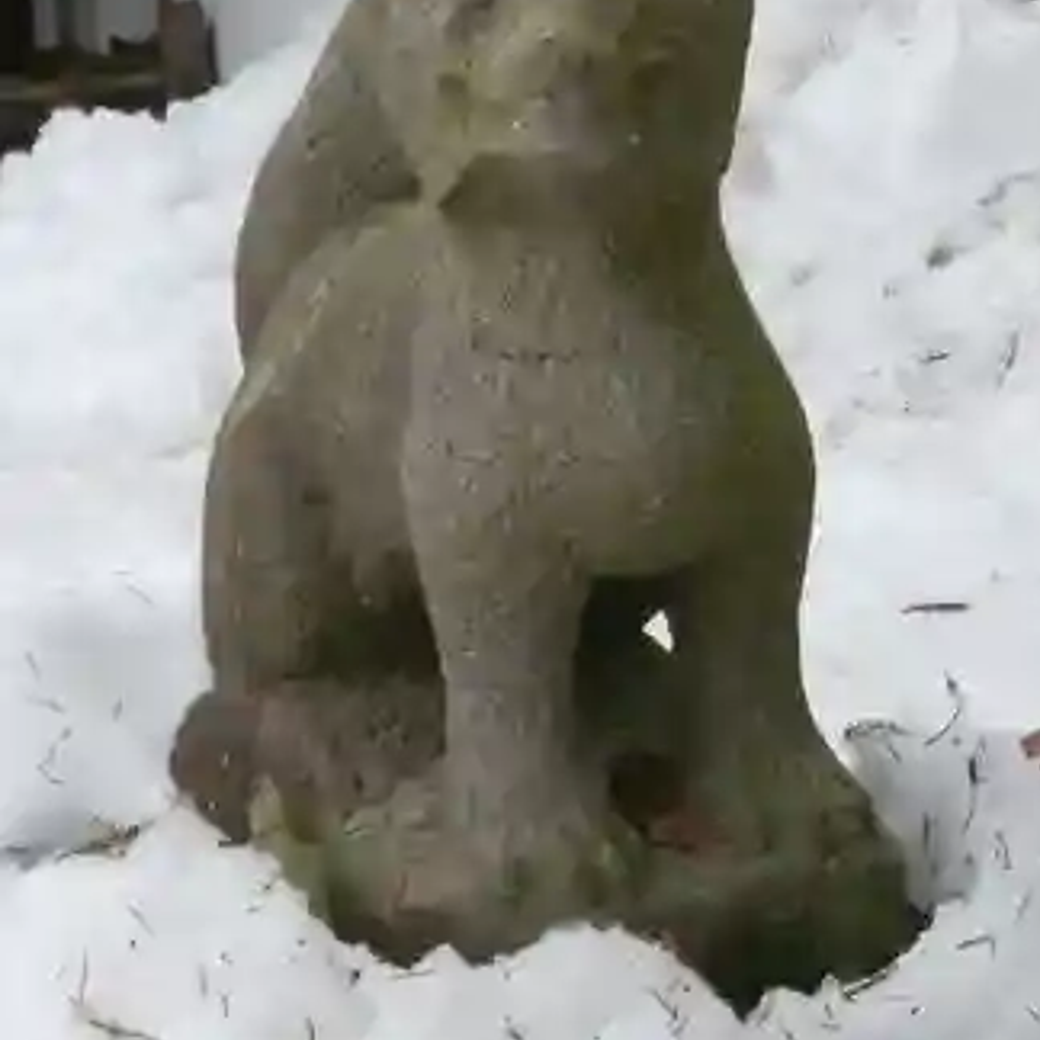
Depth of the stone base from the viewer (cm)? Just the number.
226
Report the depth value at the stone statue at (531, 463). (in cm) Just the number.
223
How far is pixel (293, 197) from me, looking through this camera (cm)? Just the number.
241
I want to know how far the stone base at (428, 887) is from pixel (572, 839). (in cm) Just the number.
7
